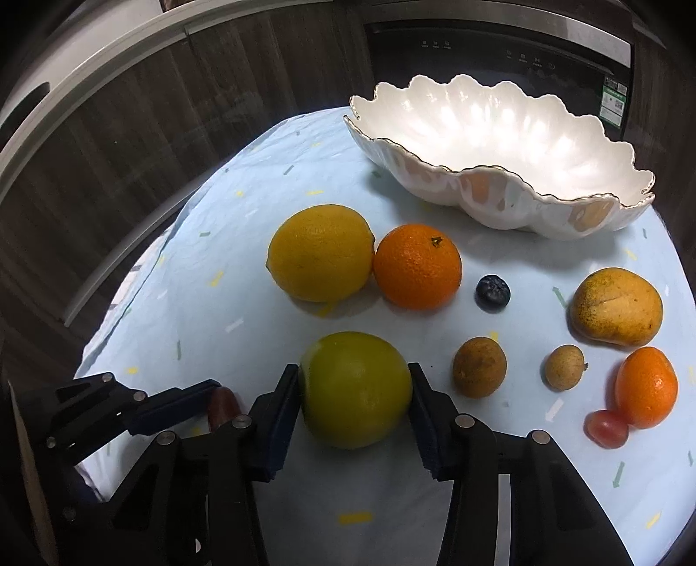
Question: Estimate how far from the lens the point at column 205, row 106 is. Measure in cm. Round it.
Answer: 37 cm

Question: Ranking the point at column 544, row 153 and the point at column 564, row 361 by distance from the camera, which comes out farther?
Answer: The point at column 544, row 153

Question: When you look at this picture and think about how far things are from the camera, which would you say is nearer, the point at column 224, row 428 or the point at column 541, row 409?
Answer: The point at column 224, row 428

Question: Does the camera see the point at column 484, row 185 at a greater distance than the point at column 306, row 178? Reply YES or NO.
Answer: NO

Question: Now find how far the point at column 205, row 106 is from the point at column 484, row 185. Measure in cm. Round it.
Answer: 55 cm

